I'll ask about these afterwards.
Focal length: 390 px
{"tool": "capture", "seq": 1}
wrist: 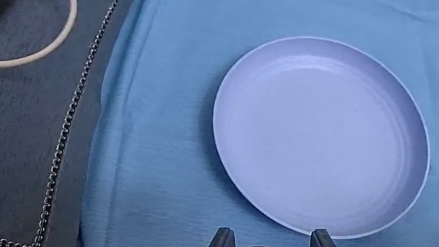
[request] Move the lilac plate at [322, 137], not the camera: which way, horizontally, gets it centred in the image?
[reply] left
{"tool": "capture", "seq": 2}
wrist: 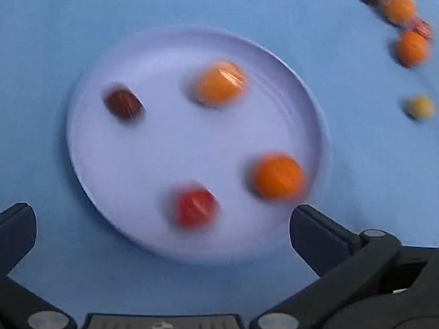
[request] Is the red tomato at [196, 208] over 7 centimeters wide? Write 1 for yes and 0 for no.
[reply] 0
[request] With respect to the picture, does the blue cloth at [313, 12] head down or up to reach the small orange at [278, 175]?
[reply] down
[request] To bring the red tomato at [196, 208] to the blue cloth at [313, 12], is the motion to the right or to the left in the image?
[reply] right
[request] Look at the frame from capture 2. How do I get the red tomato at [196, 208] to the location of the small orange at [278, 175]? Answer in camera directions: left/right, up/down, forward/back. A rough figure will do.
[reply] 6 centimeters to the right; 2 centimeters up; 1 centimeter forward
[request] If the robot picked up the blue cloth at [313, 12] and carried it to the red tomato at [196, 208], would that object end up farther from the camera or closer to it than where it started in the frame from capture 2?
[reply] closer
